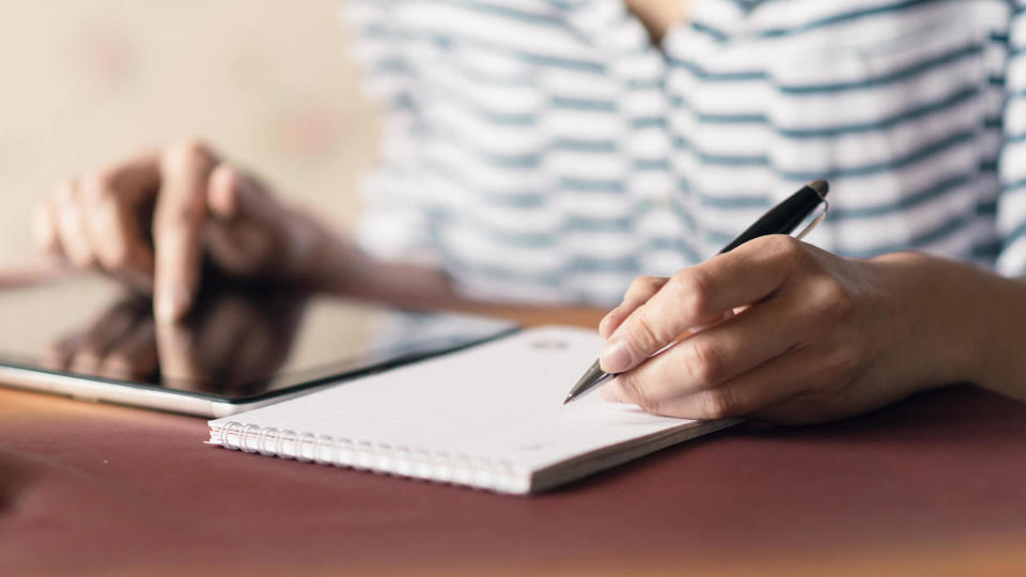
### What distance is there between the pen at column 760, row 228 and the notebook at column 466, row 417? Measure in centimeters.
About 14.8 centimeters apart.

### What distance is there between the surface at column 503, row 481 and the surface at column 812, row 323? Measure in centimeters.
About 14.1 centimeters apart.

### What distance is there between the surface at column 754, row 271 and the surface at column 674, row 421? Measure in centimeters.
About 6.5 centimeters apart.

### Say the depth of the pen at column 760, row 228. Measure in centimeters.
Looks like 58.6 centimeters.

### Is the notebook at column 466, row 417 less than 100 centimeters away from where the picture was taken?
Yep.

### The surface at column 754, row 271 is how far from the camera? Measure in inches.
20.9 inches from the camera.

